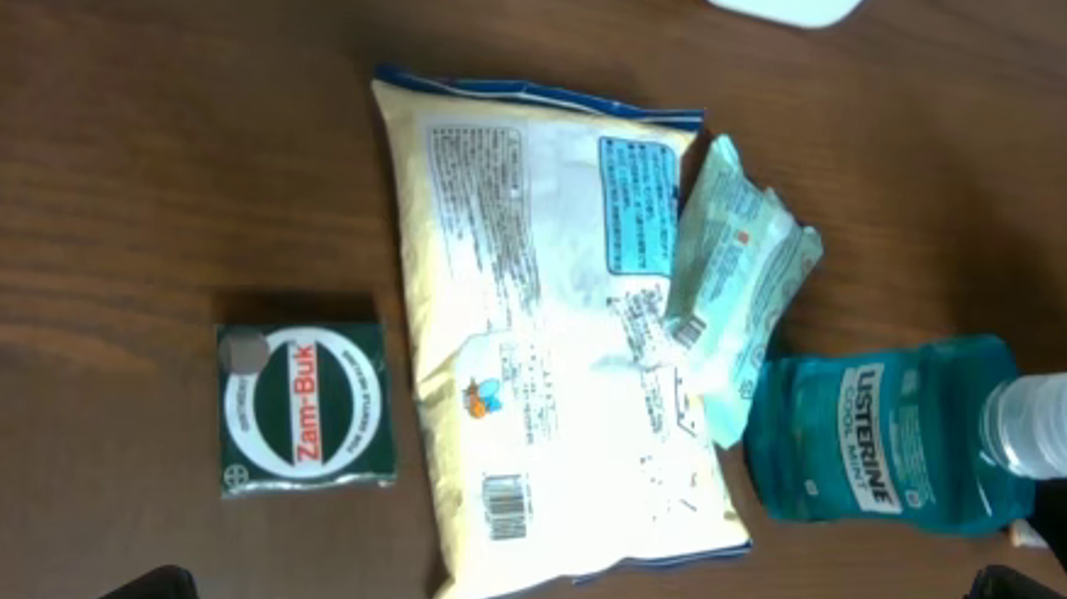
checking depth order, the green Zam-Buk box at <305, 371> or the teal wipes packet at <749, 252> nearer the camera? The green Zam-Buk box.
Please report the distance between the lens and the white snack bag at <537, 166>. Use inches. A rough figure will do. 12 in.
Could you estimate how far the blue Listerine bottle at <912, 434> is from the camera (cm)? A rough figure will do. 29 cm.
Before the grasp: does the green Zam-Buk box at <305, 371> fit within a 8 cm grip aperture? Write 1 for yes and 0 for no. 1
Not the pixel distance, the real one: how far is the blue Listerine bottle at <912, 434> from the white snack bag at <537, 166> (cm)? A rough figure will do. 17 cm.
